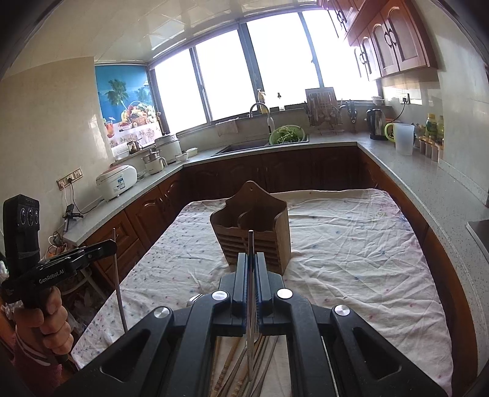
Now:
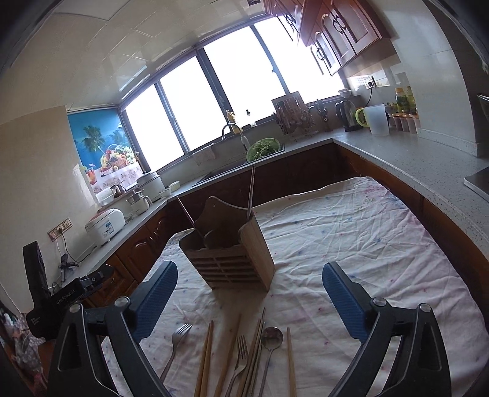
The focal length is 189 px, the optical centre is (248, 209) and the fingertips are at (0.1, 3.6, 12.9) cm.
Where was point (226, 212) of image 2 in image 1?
[261, 197]
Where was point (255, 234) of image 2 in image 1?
[285, 224]
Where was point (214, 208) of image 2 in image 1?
[251, 191]
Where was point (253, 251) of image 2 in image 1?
[280, 238]
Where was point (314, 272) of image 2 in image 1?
[325, 267]
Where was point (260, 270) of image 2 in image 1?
[281, 256]
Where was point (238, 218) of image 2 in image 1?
[270, 205]
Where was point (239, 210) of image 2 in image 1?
[275, 198]
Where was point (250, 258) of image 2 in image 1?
[277, 245]
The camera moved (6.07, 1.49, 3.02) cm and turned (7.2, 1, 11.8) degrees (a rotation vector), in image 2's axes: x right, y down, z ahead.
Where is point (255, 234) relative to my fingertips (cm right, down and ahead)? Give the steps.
In image 1: (285, 224)
Lens distortion: small
Without the rotation = (285, 224) rotated by (-7.2, -1, -11.8) degrees = (287, 240)
Parallax in x = 287 - 255 = 32 px
Pixels from centre = 287 - 248 = 39 px
Depth = (focal length * move right - pixels from centre * move ahead) / parallax = (189 * 6.07 - 39 * 3.02) / 32 = (1147.23 - 117.78) / 32 = 1029.45 / 32 = 32.2 cm
Right of the camera: about 1.3 cm
Down from the camera: about 4.4 cm
Offset = (right, down, depth) - fingertips = (1.3, 4.4, 32.2) - (0.1, 3.6, 12.9) = (1.2, 0.8, 19.3) cm
Between the fingers? no
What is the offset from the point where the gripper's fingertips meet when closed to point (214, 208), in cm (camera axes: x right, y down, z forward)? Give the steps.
In image 1: (251, 191)
Lens distortion: small
Without the rotation = (251, 191) rotated by (-7.2, -1, -11.8) degrees = (246, 215)
Parallax in x = 246 - 214 = 32 px
Pixels from centre = 246 - 248 = -2 px
Depth = (focal length * move right - pixels from centre * move ahead) / parallax = (189 * 6.07 - (-2) * 3.02) / 32 = (1147.23 - (-6.04)) / 32 = 1153.27 / 32 = 36.0 cm
Right of the camera = (x - centre x) * depth / focal length = (214 - 248) * 36.0 / 189 = -6.5 cm
Down from the camera = (y - centre y) * depth / focal length = (208 - 209) * 36.0 / 189 = -0.2 cm
Offset = (right, down, depth) - fingertips = (-6.5, -0.2, 36.0) - (0.1, 3.6, 12.9) = (-6.6, -3.8, 23.1) cm
Between the fingers? no
